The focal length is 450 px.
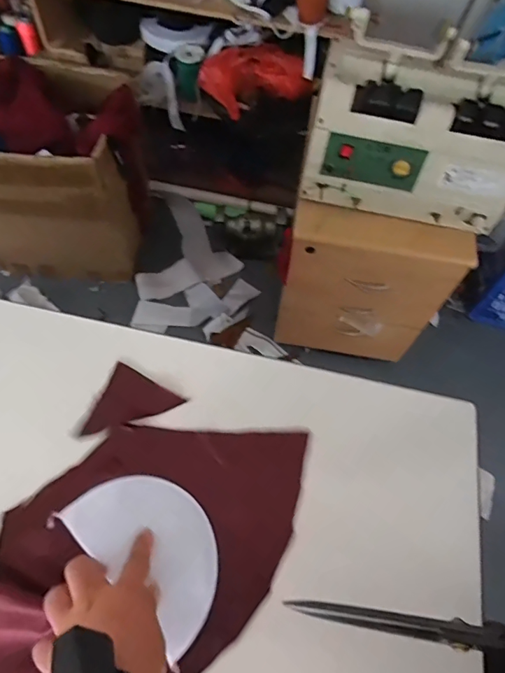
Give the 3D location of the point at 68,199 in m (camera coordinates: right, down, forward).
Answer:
(-0.515, -0.384, 1.270)

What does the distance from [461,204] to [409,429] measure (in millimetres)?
715

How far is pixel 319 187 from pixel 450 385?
0.98 m

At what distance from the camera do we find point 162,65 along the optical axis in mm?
1418

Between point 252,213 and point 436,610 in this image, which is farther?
point 252,213

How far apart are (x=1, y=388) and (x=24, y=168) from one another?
86.0 centimetres

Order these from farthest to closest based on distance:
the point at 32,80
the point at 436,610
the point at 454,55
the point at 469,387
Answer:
the point at 469,387, the point at 32,80, the point at 454,55, the point at 436,610

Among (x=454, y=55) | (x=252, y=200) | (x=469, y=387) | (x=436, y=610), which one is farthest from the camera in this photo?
(x=252, y=200)

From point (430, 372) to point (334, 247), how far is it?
2.652ft

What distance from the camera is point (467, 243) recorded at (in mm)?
1037

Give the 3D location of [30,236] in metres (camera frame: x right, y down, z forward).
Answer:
(-0.686, -0.308, 1.398)

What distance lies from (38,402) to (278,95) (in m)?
1.23

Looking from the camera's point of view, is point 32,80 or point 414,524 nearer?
point 414,524

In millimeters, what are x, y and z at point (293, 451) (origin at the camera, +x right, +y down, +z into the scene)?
(43, 120, 471)

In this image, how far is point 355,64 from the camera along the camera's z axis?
891 millimetres

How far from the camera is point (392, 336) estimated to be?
4.355ft

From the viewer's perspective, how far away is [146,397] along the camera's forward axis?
0.49 meters

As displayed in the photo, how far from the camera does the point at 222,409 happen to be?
0.48m

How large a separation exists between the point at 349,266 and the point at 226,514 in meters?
0.79

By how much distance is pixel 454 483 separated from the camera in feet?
1.47

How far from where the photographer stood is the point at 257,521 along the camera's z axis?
439mm

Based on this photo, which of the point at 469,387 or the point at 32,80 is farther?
the point at 469,387

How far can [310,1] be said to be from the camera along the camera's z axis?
1164mm
